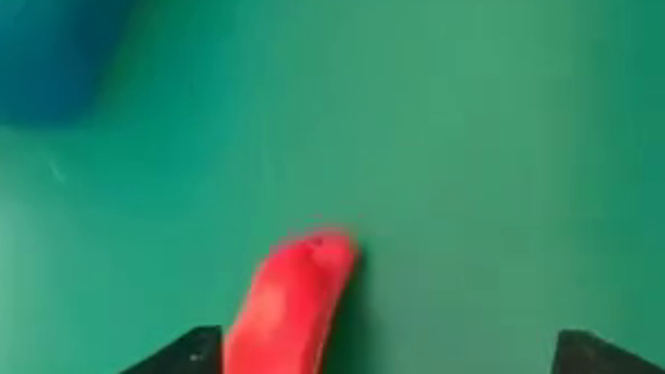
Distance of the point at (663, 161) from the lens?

180 mm

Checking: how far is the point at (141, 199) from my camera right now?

243 mm

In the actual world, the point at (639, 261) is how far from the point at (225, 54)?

150 mm

